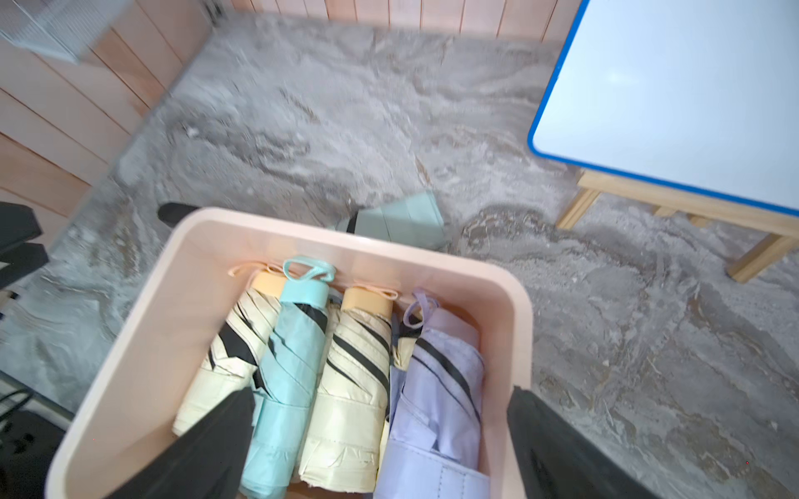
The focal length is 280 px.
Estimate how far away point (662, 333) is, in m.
0.30
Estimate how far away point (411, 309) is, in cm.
25.6
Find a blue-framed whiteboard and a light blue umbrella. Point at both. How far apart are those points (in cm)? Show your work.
Blue-framed whiteboard: pixel (670, 104), depth ≈ 24.5 cm
Light blue umbrella: pixel (295, 345), depth ≈ 24.5 cm
Gap across the image ≈ 38.5 cm
Depth gap = 24.5 − 24.5 = 0.0 cm
Total distance = √(gap across the image² + depth gap²) = √(38.5² + 0.0²) = 38.5 cm
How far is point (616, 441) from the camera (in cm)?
27.0
